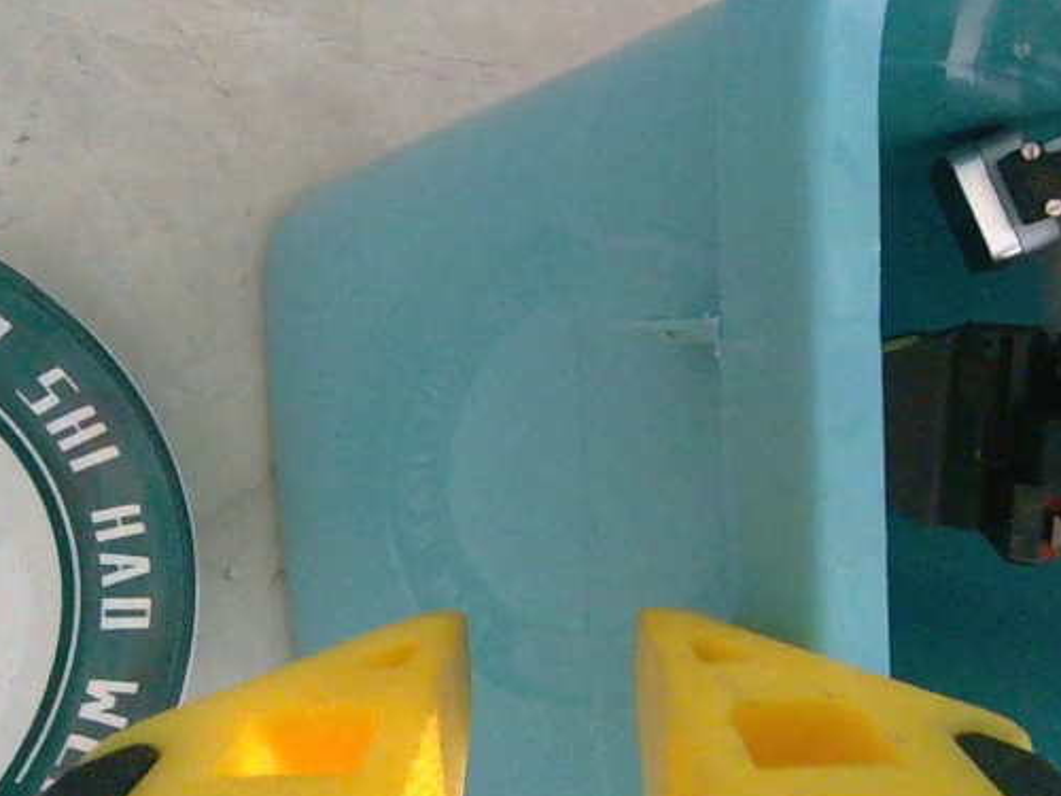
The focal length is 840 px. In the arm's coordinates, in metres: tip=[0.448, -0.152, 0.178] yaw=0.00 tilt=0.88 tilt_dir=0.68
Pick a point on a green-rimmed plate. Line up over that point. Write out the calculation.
Green-rimmed plate: at (35, 535)
Where the gripper would land: (132, 511)
Offset right in the image ≈ -0.018 m
Offset up in the image ≈ -0.006 m
Image right, in the arm's axes = (cos(yaw), sin(yaw)) = (cos(0.00), sin(0.00)) = (1.000, 0.000)
Image up, in the arm's axes = (-sin(yaw), cos(yaw)) = (0.000, 1.000)
Move = offset right × image right + offset up × image up = -0.018 × (1.000, 0.000) + (-0.006) × (0.000, 1.000) = (-0.018, -0.006) m
New position = tip + move = (0.448, -0.152) + (-0.018, -0.006) = (0.430, -0.158) m
Distance to move = √((-0.018)² + (-0.006)²) = 0.019 m
Already lined up (within 0.02 m)? 0.019 < 0.02, so yes
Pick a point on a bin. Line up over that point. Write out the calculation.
Bin: at (578, 330)
Where the gripper would land: (132, 511)
Offset right in the image ≈ 0.031 m
Offset up in the image ≈ 0.038 m
Image right, in the arm's axes = (cos(yaw), sin(yaw)) = (cos(0.00), sin(0.00)) = (1.000, 0.000)
Image up, in the arm's axes = (-sin(yaw), cos(yaw)) = (0.000, 1.000)
Move = offset right × image right + offset up × image up = 0.031 × (1.000, 0.000) + 0.038 × (0.000, 1.000) = (0.031, 0.038) m
New position = tip + move = (0.448, -0.152) + (0.031, 0.038) = (0.479, -0.114) m
Distance to move = √(0.031² + 0.038²) = 0.049 m
Already lined up (within 0.02 m)? 0.049 ≥ 0.02, so no
